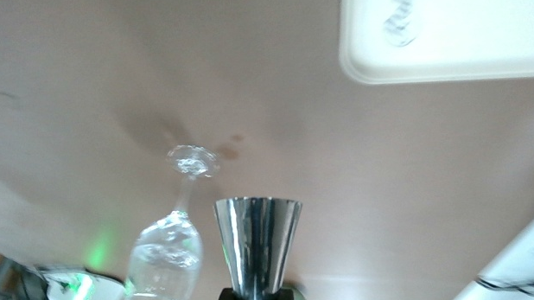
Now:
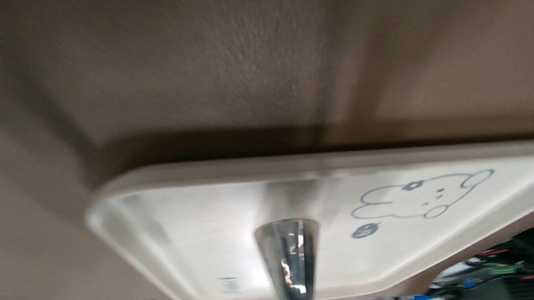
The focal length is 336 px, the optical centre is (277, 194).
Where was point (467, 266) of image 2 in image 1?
out of view
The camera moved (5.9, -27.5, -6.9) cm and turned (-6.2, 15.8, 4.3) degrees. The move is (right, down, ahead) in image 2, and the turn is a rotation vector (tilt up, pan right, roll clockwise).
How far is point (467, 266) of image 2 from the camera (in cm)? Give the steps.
Match in image 1: out of view, so can't triangulate
Depth by eye ~ 39.5 cm
